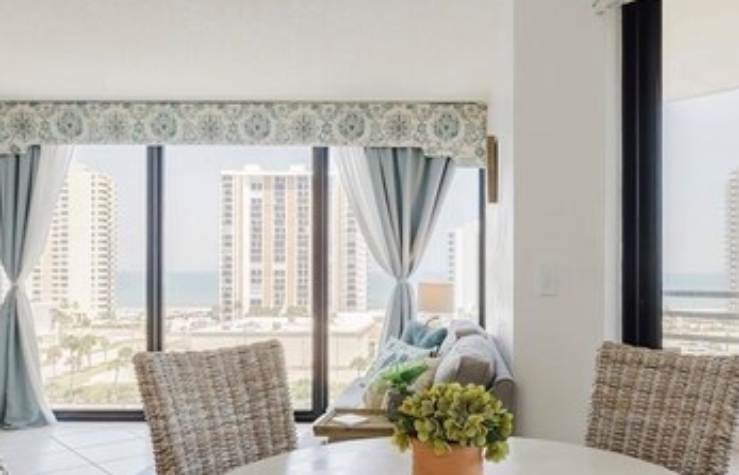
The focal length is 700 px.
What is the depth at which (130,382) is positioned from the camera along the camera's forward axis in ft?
19.2

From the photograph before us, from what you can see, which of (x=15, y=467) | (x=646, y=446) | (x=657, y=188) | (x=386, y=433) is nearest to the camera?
(x=646, y=446)

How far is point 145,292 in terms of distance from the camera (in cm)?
580

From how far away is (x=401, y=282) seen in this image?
216 inches

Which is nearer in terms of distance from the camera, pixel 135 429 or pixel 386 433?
pixel 386 433

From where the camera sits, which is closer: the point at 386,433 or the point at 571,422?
the point at 571,422

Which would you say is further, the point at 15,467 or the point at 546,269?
the point at 15,467

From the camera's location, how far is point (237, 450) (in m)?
1.93

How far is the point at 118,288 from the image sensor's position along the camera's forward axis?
19.1 ft

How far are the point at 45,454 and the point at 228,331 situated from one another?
158 cm

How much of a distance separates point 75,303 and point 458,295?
308 centimetres

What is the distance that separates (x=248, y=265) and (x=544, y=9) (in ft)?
12.0

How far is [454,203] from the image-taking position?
5593mm

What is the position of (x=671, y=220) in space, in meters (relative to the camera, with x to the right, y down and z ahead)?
(1.11, -0.06, 2.45)

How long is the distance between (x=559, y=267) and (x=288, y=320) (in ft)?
11.4

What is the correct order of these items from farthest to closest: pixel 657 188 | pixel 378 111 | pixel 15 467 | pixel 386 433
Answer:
pixel 378 111
pixel 15 467
pixel 386 433
pixel 657 188

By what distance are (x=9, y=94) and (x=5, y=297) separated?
4.99ft

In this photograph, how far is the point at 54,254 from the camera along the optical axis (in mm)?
5854

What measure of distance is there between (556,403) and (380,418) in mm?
1009

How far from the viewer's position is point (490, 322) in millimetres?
4804

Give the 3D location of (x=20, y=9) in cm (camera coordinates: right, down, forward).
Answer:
(-163, -107, 352)

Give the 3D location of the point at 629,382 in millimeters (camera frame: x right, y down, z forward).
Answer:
(717, 399, 1840)

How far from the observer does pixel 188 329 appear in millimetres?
5797
